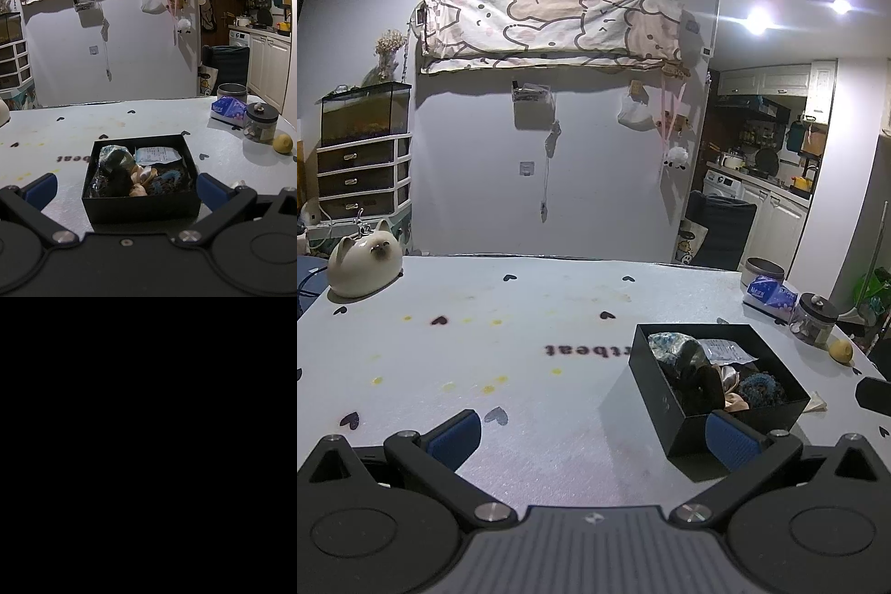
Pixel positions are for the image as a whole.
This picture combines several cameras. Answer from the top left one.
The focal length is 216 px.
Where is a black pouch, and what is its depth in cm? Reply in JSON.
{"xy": [120, 180], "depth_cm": 36.6}
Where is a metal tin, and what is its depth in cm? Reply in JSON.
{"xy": [231, 91], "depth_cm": 72.3}
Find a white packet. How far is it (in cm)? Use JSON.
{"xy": [157, 154], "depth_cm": 45.7}
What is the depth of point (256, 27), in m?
2.322
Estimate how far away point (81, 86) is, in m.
1.476
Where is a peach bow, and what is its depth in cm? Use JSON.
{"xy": [141, 176], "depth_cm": 39.5}
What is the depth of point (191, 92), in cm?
145.9
